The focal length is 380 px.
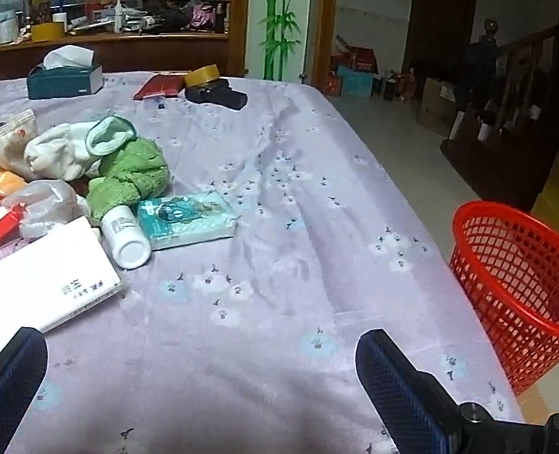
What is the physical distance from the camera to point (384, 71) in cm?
428.7

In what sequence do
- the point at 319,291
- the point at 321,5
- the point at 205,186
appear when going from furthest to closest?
the point at 321,5
the point at 205,186
the point at 319,291

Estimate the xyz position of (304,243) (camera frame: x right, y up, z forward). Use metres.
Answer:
(0.021, -0.014, 0.323)

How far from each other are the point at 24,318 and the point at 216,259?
152mm

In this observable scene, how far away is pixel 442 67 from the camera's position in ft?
13.904

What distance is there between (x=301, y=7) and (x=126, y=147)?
98.4 cm

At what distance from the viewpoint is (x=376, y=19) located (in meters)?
3.944

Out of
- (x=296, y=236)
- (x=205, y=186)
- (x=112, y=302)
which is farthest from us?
(x=205, y=186)

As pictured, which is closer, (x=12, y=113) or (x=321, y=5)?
(x=12, y=113)

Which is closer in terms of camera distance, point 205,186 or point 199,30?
point 205,186

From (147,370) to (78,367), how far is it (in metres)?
0.042

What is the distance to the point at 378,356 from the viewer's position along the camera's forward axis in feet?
0.318

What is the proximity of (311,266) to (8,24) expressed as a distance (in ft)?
4.028

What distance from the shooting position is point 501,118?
2677 mm

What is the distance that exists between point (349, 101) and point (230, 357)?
12.749 ft

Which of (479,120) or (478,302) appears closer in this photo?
(478,302)

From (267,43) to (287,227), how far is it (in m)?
0.965

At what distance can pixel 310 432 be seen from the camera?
0.583 ft

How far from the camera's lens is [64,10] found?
0.904 metres

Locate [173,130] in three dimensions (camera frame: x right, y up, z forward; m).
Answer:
(-0.149, 0.140, 0.511)

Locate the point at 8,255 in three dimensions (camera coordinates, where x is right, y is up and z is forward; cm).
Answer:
(-17.9, -2.0, 20.3)

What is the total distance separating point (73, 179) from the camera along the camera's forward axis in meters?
0.307

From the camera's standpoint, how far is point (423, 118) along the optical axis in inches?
134.69
